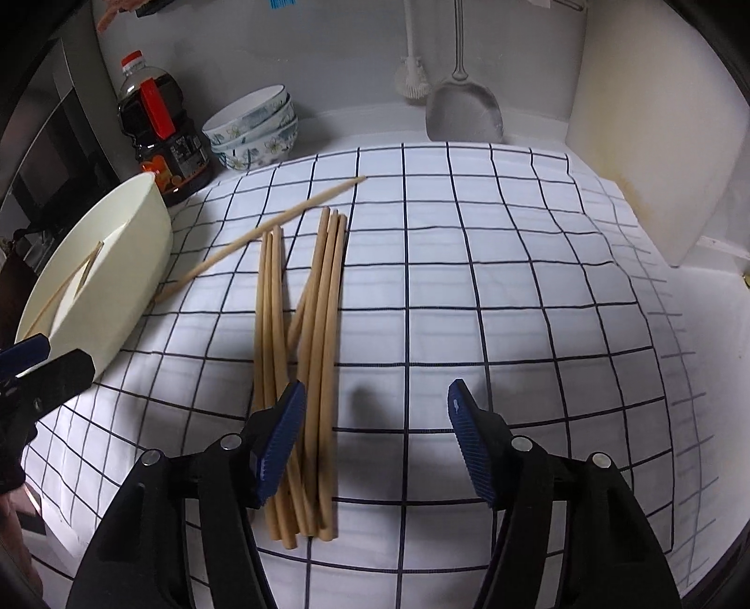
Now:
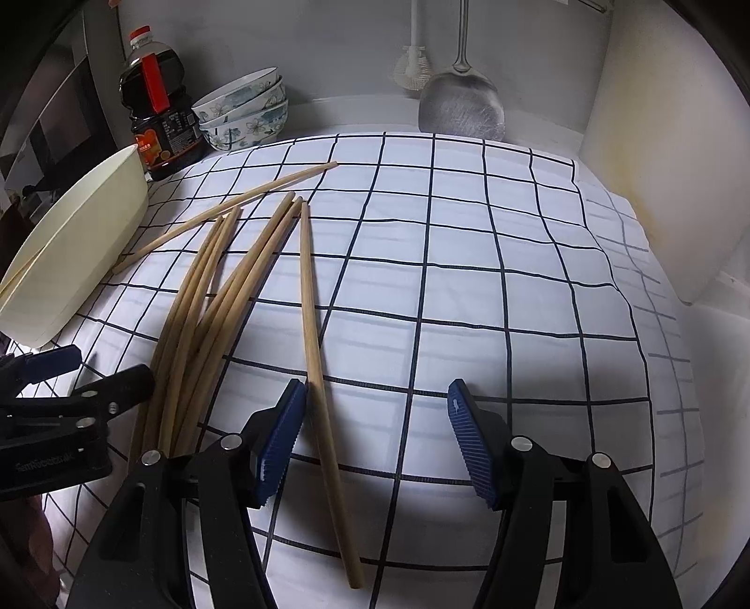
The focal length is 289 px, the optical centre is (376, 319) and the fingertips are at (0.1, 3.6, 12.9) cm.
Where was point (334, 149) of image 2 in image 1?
[359, 163]
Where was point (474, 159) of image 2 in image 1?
[485, 163]
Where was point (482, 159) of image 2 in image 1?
[491, 162]
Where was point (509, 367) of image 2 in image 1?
[551, 338]
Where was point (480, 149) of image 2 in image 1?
[488, 153]
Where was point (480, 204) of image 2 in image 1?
[498, 204]
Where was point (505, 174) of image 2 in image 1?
[513, 174]
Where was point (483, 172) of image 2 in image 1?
[495, 174]
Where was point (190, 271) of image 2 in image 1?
[260, 290]
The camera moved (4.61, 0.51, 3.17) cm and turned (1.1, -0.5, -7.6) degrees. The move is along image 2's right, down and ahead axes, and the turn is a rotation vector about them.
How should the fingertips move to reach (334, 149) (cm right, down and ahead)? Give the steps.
In image 1: (359, 163)
Lens distortion: too large to triangulate
Depth ≈ 23.9 cm
Right of the camera ≈ -4.0 cm
Down from the camera ≈ -16.2 cm
From the fingertips = (right, down, depth) - fingertips = (-4.0, -16.2, 23.9) - (0.1, 3.6, 12.9) = (-4.1, -19.8, 11.0) cm
Between the fingers? no
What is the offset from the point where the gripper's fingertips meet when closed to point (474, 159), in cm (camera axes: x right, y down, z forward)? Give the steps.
In image 1: (485, 163)
Lens distortion: too large to triangulate
Depth ≈ 22.2 cm
Right of the camera ≈ 8.9 cm
Down from the camera ≈ -14.6 cm
From the fingertips = (right, down, depth) - fingertips = (8.9, -14.6, 22.2) - (0.1, 3.6, 12.9) = (8.8, -18.2, 9.3) cm
Between the fingers? no
